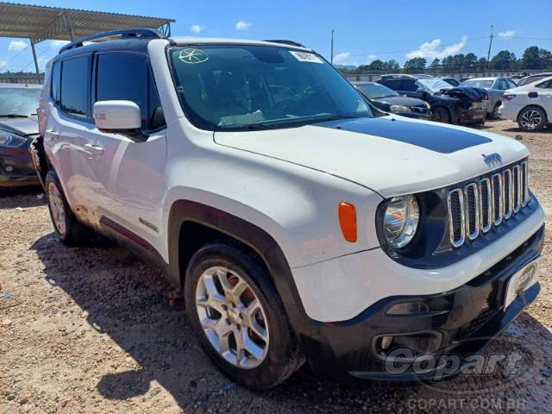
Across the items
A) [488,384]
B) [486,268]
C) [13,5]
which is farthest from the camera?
[13,5]

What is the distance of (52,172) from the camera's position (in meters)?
4.45

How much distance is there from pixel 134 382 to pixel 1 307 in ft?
5.41

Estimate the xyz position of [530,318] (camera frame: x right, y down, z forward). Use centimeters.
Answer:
(176, 77, 301)

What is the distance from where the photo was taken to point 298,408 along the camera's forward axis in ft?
7.41

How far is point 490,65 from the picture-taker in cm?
7362

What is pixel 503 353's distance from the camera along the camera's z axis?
8.68ft

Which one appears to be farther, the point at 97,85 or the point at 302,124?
the point at 97,85

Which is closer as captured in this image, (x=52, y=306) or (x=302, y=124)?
(x=302, y=124)

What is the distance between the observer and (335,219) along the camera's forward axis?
1.78m

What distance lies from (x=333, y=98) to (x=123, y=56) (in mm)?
1534

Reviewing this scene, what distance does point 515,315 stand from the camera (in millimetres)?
2248

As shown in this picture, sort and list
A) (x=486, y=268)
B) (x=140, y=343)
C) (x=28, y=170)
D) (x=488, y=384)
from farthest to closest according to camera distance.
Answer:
(x=28, y=170) → (x=140, y=343) → (x=488, y=384) → (x=486, y=268)

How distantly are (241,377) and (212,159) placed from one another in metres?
1.18

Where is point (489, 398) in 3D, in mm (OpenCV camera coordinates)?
(1110, 998, 2275)

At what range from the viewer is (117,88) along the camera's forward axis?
317 cm

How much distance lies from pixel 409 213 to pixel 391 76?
635 inches

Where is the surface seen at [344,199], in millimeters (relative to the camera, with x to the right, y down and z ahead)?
(275, -29, 1757)

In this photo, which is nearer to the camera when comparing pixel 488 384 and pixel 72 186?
pixel 488 384

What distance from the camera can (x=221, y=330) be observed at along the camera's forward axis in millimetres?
2420

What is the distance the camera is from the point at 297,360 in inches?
82.9

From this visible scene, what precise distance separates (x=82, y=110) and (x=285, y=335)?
9.02ft

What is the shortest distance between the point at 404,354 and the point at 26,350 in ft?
7.96
